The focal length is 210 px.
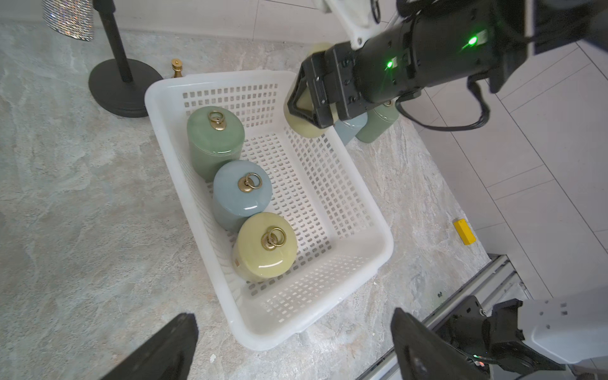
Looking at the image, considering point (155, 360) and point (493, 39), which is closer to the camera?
point (155, 360)

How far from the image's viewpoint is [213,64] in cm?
45.9

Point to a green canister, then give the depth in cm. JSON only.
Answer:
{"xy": [215, 138], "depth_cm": 30.1}

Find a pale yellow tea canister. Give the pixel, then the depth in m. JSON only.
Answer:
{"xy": [304, 127], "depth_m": 0.298}

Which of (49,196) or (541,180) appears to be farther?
(541,180)

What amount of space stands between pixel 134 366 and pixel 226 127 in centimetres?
29.2

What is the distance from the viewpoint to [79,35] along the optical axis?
23.5 centimetres

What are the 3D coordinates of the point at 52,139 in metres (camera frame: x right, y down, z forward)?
(-0.353, -0.077, 0.305)

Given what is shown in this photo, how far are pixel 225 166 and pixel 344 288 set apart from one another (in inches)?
8.77

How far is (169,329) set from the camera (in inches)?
3.01

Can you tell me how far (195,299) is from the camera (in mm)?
302

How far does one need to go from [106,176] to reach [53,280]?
0.14 meters

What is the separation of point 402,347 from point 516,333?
16.60 inches

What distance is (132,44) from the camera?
16.01 inches

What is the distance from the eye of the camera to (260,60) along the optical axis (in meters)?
0.51

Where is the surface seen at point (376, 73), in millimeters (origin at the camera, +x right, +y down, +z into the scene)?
(74, -107, 199)

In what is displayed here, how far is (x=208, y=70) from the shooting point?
0.45 meters

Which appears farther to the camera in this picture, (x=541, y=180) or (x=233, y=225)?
(x=541, y=180)

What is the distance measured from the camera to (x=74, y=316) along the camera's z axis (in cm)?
25.1
